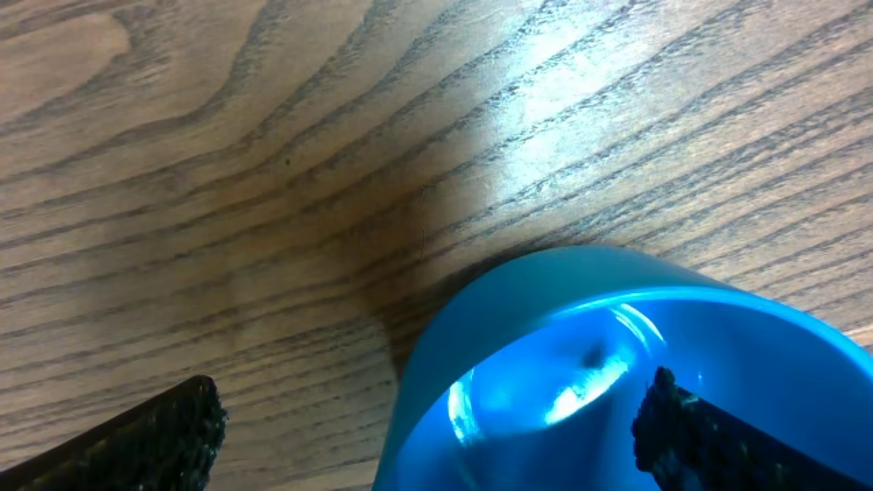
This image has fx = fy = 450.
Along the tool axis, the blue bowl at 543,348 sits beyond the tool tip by 0.016 metres.
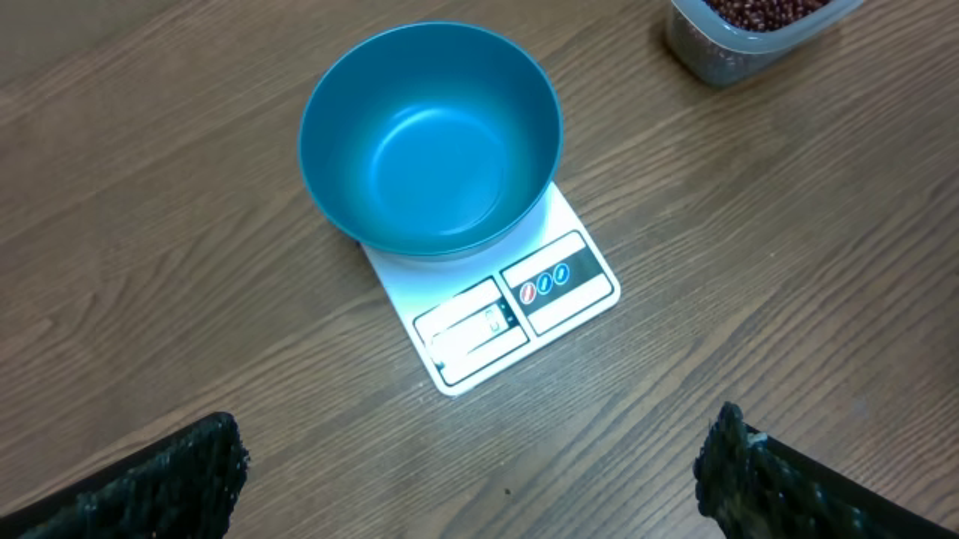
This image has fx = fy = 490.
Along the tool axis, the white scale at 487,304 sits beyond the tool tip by 0.236 metres.
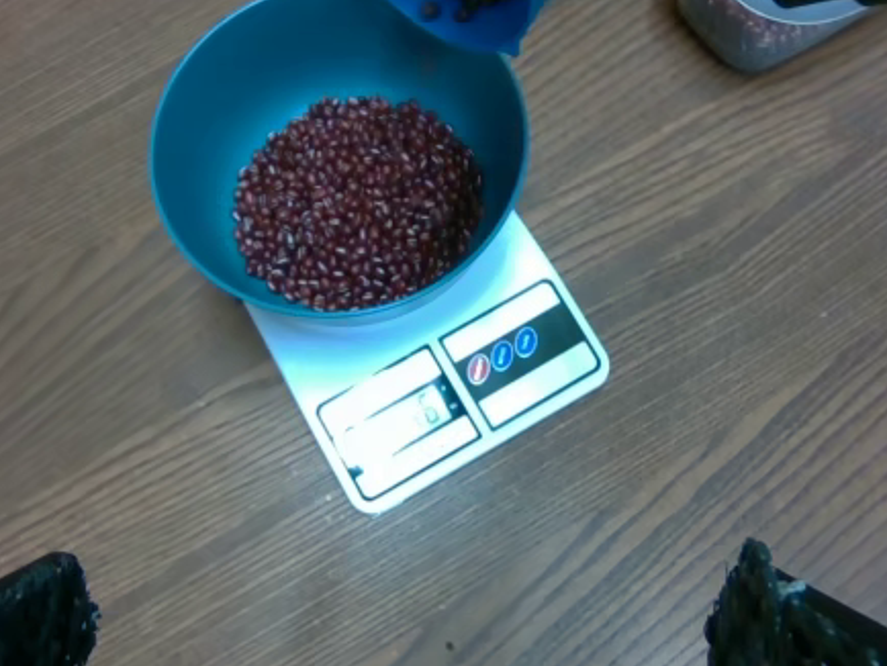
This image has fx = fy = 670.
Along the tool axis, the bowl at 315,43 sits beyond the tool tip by 0.300 metres.
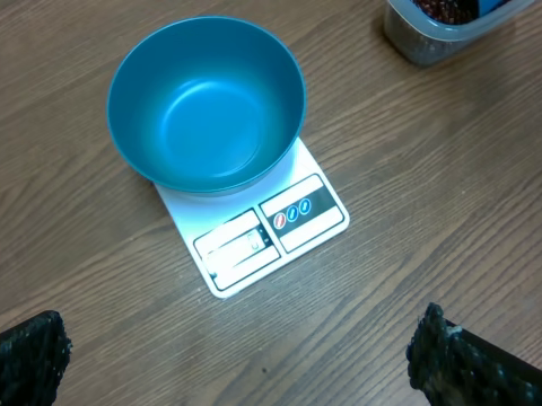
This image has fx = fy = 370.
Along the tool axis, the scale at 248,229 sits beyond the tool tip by 0.236 metres.
